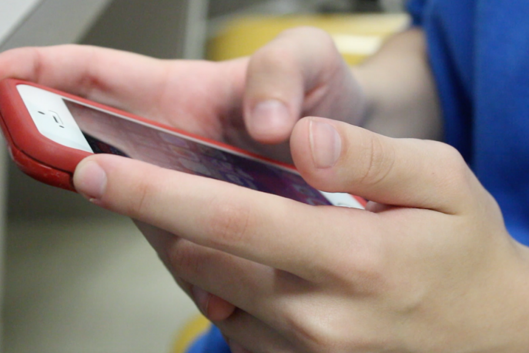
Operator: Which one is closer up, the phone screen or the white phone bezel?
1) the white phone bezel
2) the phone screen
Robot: 1
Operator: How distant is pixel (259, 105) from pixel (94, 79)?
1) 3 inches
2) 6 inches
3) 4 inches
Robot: 1
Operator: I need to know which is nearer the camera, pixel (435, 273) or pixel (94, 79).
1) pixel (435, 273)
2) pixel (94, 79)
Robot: 1
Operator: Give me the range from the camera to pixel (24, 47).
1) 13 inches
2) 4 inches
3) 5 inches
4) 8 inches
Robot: 4
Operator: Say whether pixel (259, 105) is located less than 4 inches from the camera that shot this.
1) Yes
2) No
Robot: 2
